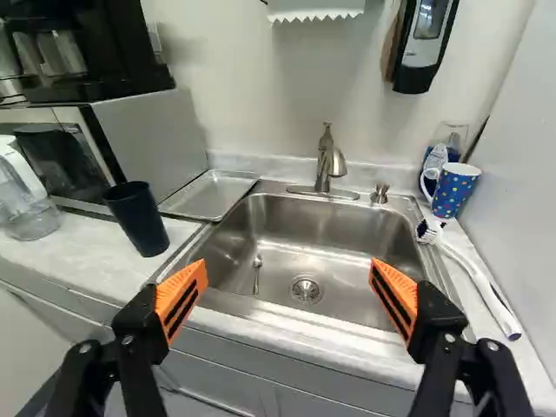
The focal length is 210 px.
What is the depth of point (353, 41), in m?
0.573
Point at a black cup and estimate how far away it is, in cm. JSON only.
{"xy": [130, 200], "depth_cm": 41.2}
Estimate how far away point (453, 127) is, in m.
0.594
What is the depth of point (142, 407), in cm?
7.7
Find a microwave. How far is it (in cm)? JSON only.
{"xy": [85, 148], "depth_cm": 47.2}
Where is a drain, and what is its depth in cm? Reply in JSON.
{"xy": [306, 290], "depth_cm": 67.5}
